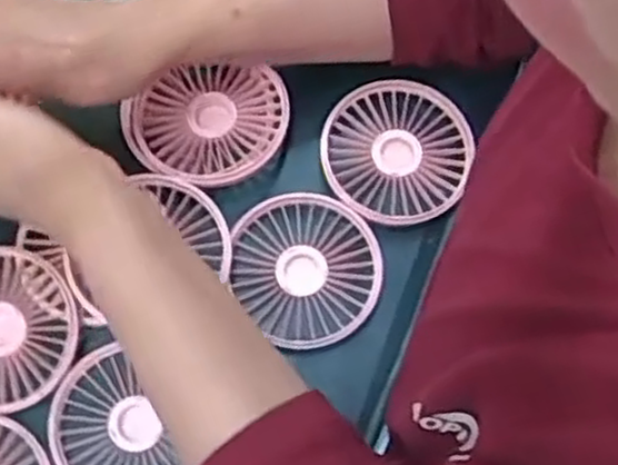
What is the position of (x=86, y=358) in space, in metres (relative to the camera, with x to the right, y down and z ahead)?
(-0.121, 0.069, 0.451)

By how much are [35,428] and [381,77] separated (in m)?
0.28

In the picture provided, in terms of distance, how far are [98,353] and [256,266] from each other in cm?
10.0

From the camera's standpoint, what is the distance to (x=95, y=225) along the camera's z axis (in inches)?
14.15

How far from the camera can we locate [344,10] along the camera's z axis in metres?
0.45

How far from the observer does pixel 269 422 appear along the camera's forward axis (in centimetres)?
37.2

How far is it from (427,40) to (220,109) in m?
0.13

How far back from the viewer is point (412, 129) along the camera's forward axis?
50.4 cm

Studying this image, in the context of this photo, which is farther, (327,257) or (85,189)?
(327,257)

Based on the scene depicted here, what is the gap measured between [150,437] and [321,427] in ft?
0.36

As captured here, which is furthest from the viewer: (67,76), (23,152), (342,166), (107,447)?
(342,166)

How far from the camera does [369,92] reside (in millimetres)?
508

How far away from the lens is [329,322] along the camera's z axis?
465 mm

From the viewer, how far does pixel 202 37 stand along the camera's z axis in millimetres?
427

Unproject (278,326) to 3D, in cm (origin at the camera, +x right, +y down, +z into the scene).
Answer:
(-1.7, 5.2, 46.3)

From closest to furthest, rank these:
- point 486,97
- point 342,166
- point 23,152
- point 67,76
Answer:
point 23,152
point 67,76
point 342,166
point 486,97

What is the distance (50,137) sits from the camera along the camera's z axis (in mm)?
358

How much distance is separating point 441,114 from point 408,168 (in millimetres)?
43

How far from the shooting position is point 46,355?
448 millimetres

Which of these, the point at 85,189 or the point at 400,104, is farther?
the point at 400,104

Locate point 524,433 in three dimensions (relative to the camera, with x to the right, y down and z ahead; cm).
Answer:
(5.9, 5.5, 22.7)

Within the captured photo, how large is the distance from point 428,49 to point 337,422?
0.22 metres

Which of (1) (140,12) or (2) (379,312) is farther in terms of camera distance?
(2) (379,312)
